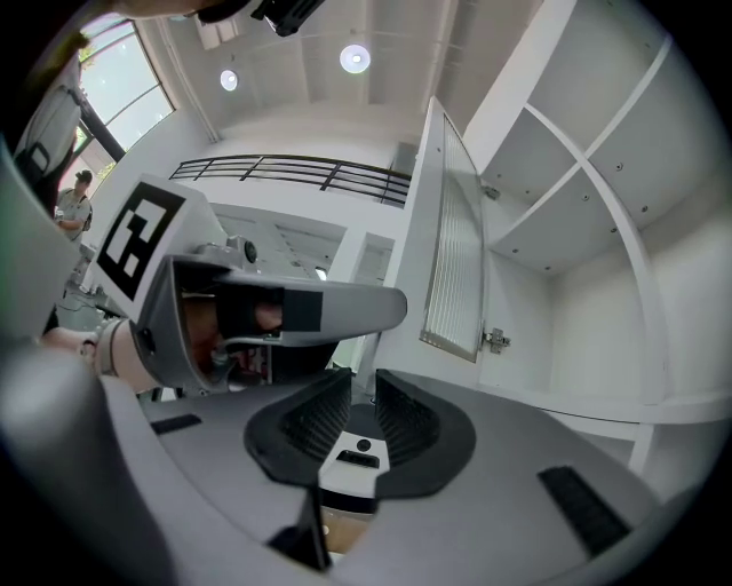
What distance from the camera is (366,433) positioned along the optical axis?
53.6cm

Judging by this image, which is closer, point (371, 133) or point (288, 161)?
point (288, 161)

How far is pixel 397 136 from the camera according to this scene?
258.9cm

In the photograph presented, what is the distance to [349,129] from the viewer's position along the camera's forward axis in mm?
2651

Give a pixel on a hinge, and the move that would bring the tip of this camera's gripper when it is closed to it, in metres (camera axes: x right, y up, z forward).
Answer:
(494,340), offset (0.256, -0.049, 0.175)

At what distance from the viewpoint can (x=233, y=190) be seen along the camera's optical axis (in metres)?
1.946

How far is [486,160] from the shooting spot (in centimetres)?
41.3

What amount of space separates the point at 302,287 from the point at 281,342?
1.12 inches

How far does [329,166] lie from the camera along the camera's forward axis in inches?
88.28

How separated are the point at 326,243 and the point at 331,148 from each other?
175.0cm

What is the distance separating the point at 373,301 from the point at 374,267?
8.083 ft

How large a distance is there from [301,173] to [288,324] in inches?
111.75

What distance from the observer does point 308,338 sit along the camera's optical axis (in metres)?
0.080

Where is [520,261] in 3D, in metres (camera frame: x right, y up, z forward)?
(0.393, 0.067, 0.349)

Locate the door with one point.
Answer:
(452, 242)

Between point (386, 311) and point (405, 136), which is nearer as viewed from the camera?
point (386, 311)

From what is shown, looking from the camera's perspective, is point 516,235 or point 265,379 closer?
point 265,379

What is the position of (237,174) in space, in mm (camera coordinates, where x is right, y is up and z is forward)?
(-2251, 1989, 2296)

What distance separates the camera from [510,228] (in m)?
0.285
